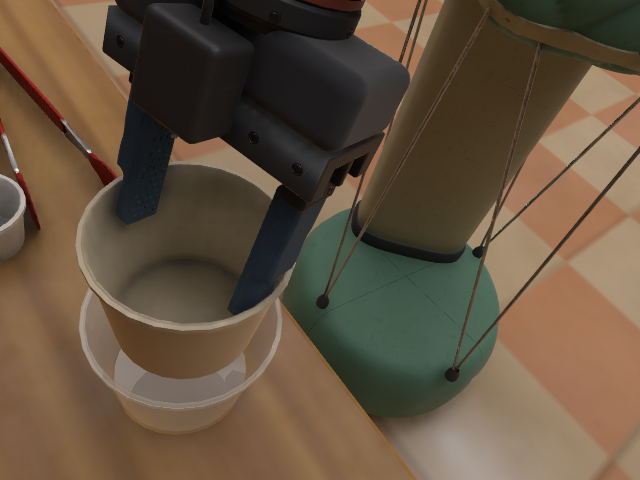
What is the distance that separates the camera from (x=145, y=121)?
0.233 metres

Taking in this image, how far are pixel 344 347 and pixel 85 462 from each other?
32.14 inches

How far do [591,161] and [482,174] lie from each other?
135.0 centimetres

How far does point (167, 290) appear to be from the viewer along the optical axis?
31.6cm

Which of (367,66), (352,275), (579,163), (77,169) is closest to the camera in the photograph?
(367,66)

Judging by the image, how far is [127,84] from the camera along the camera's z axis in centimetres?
177.6

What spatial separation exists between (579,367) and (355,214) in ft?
2.581

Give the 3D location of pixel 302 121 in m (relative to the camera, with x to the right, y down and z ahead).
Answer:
(-0.006, -0.040, 0.175)

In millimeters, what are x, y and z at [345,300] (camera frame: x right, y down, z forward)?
(56, 134, 1153)

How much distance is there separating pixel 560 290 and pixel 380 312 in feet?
2.576

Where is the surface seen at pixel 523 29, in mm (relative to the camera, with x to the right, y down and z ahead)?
(239, -247, 613)

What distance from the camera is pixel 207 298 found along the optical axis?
319 mm

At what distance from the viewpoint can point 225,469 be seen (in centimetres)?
33.1

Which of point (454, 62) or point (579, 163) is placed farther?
point (579, 163)

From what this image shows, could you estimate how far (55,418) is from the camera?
326mm

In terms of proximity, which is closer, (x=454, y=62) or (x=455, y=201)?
(x=454, y=62)

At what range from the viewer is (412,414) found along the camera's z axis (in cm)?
121.4

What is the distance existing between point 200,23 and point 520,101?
0.874 meters

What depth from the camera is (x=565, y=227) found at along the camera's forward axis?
1.837 m

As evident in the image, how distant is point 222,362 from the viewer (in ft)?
0.928

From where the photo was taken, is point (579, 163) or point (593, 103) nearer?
point (579, 163)

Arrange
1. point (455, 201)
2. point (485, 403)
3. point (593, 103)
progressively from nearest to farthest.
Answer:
point (455, 201)
point (485, 403)
point (593, 103)

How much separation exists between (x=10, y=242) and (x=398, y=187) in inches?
33.57
